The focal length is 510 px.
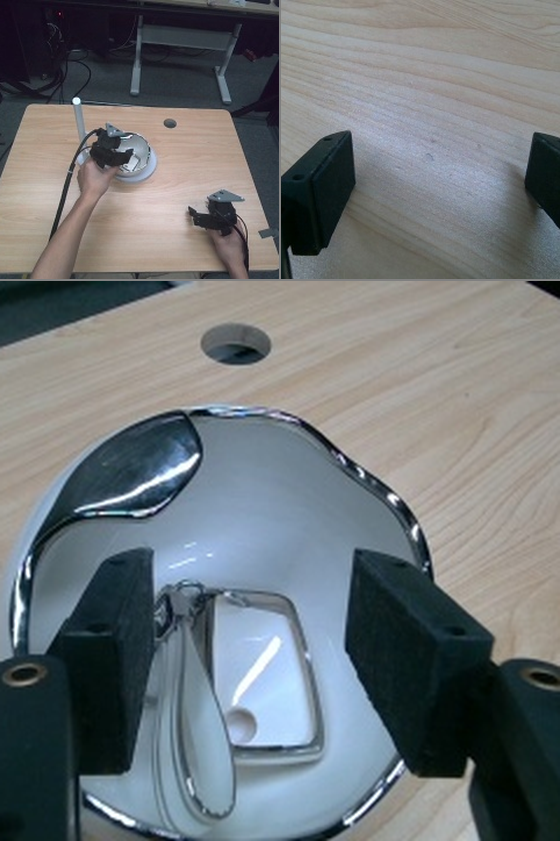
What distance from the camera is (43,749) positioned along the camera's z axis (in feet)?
0.17

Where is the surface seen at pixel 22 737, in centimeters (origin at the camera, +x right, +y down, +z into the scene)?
(-2.9, 2.0, 5.4)

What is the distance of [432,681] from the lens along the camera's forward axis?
0.08 m

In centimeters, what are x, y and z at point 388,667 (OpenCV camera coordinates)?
(1.8, 1.8, 9.2)

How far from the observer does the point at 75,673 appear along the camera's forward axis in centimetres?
7.1

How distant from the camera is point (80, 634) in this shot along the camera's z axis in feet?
0.23

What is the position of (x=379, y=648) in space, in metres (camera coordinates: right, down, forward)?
(0.017, 0.016, 0.095)

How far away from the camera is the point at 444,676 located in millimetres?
78

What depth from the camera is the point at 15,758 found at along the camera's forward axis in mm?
51

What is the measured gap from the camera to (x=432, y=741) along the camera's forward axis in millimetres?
81

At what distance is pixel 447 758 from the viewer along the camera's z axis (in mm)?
83

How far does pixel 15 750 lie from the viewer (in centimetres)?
5.2
